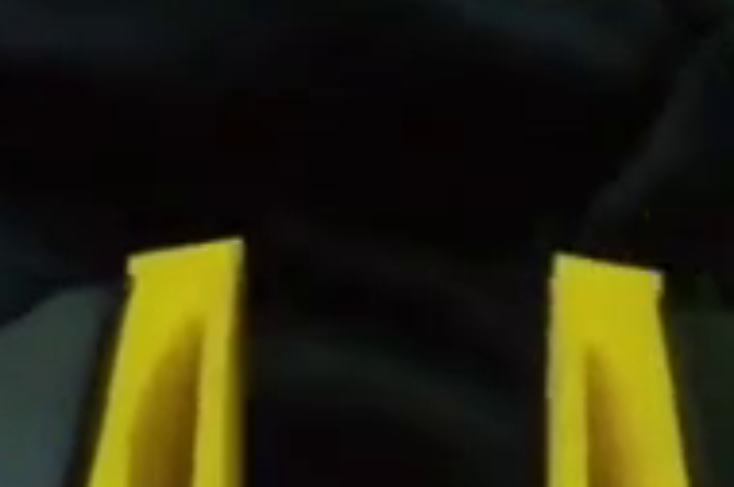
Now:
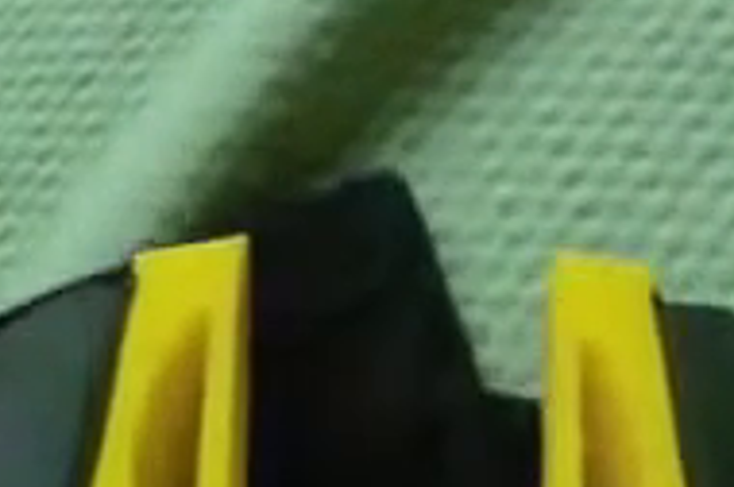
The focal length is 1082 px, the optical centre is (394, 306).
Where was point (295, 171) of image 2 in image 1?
out of view
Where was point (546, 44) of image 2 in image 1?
out of view
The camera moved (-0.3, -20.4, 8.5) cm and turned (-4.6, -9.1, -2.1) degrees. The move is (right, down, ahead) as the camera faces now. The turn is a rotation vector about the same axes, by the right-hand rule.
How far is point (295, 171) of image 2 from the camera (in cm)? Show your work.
Same point in image 1: out of view, so can't triangulate
Depth: about 21.6 cm
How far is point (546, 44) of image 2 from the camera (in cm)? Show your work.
Same point in image 1: out of view, so can't triangulate
Depth: about 21.9 cm
